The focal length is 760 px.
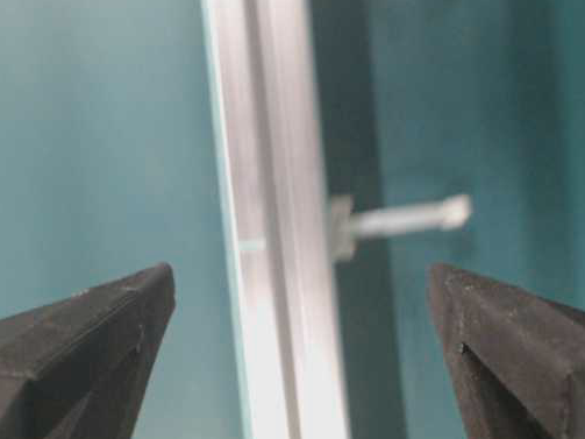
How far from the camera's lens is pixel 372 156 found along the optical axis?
288 millimetres

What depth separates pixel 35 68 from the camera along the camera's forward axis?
29.4 centimetres

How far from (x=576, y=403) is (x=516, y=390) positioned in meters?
0.019

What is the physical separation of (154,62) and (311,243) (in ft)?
0.336

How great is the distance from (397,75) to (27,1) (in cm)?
14.5

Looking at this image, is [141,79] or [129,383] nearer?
[129,383]

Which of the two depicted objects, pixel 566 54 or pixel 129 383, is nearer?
pixel 129 383

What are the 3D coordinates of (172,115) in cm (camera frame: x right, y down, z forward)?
(-4.6, -4.0, 29.2)

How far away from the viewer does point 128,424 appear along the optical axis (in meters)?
0.129

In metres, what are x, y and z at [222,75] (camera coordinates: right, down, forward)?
(-0.022, -0.046, 0.245)

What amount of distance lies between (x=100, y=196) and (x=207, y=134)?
1.90 inches

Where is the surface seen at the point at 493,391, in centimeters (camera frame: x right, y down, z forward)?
(3.4, 2.9, 12.6)

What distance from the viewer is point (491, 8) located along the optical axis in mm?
285

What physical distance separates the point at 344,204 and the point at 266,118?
56 mm

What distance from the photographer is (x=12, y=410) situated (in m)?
0.087

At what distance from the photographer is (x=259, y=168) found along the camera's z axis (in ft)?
0.784

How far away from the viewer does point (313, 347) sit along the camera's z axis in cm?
24.4

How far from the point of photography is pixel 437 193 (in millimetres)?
287

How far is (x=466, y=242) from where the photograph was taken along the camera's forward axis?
28.7cm

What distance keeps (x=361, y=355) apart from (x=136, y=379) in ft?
0.549
